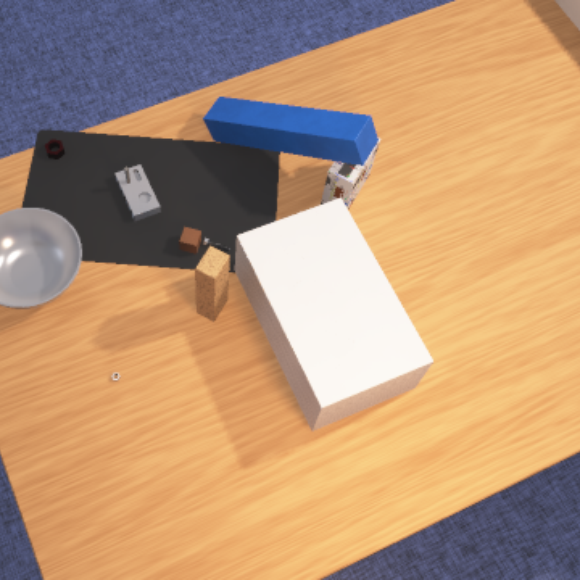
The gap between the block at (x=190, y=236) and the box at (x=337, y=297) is 59 millimeters.
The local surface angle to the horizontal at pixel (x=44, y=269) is 0°.
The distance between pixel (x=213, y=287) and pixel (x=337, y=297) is 155 millimeters.
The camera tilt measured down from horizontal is 64°.
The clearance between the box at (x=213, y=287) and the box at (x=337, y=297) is 27 millimeters.
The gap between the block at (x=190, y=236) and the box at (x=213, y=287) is 61 millimeters.
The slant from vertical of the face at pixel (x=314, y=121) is 65°.
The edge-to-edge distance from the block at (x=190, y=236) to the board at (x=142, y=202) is 52 millimeters.
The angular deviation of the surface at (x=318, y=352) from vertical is 90°.
